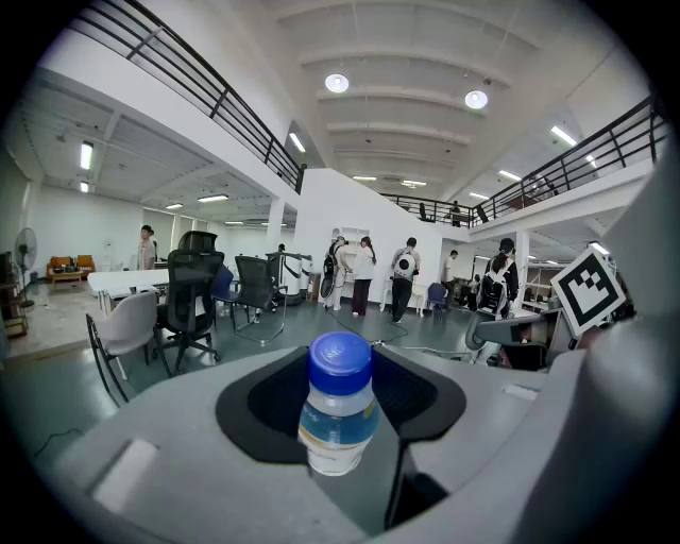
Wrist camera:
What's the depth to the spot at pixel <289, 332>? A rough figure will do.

Approximately 83 in.

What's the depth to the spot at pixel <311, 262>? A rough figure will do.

Approximately 165 in.

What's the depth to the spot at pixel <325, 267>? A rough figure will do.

Approximately 131 in.

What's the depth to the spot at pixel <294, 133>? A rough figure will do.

Approximately 188 in.

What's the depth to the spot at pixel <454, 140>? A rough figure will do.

Approximately 168 in.

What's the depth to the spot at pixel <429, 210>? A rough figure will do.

Approximately 216 in.

